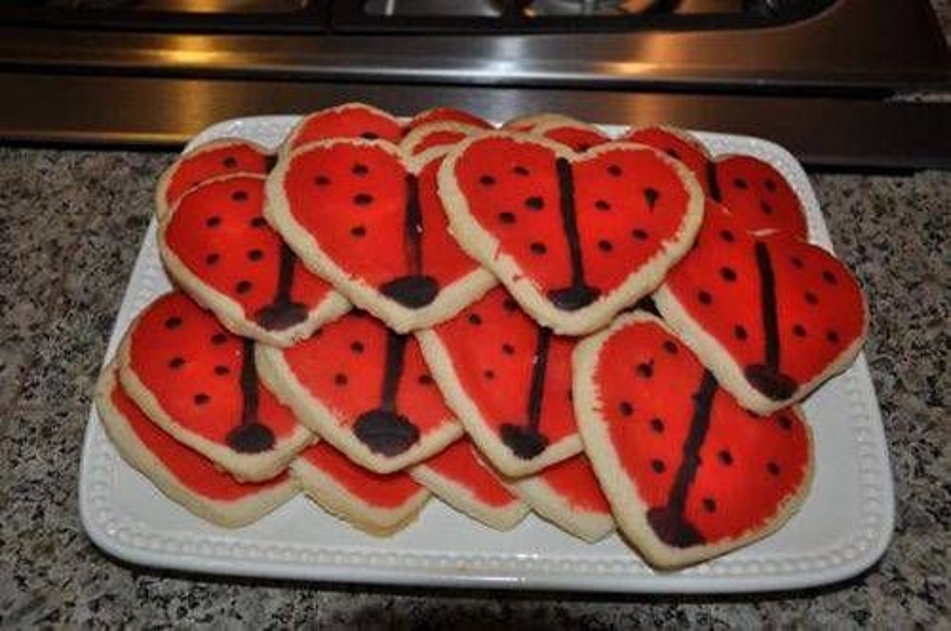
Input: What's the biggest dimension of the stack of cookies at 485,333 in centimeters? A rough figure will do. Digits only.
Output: 28
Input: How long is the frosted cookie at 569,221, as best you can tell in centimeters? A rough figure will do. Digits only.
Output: 10
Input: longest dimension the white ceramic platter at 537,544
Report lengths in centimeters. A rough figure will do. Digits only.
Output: 32
